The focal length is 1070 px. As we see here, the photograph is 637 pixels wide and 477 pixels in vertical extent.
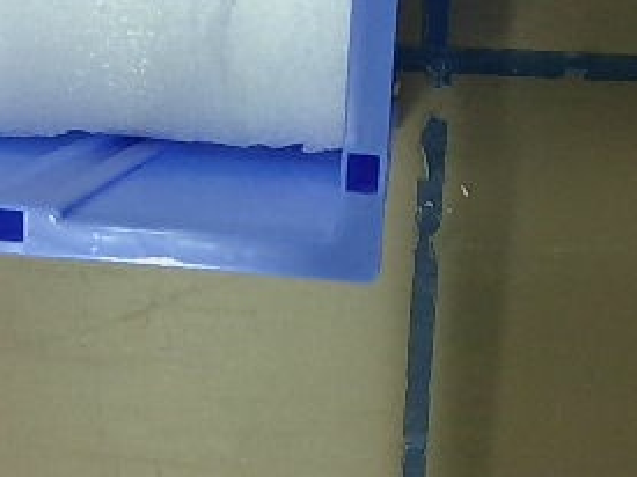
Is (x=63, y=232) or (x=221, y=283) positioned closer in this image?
(x=63, y=232)

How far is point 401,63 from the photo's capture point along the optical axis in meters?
0.398

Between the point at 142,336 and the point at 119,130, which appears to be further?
the point at 142,336

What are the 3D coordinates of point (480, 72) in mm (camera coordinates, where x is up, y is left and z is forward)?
(62, -60, 396)

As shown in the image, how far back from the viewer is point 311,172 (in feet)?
1.263

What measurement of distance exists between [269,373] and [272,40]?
0.134 m

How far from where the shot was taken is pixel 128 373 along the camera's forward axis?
43.7 centimetres

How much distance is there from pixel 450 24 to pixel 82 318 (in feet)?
0.610

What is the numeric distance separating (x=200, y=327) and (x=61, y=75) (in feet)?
0.368

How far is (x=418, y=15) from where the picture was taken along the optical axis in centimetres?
39.3

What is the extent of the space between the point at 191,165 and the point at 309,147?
0.148 ft

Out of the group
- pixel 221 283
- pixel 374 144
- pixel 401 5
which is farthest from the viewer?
pixel 221 283

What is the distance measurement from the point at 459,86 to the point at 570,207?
0.063 metres

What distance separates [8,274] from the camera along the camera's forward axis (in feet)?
1.414

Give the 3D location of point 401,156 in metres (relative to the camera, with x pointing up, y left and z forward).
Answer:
(0.031, -0.032, 0.406)

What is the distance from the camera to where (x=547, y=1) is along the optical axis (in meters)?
0.388

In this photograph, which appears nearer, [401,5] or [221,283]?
[401,5]

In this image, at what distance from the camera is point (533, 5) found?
388 millimetres

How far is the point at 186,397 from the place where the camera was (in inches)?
17.21

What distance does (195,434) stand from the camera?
44.1 cm

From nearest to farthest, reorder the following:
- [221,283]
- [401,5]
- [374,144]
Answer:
[374,144], [401,5], [221,283]

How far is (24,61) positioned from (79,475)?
0.565 ft

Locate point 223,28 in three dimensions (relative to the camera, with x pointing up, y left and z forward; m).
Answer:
(0.077, 0.035, 0.389)
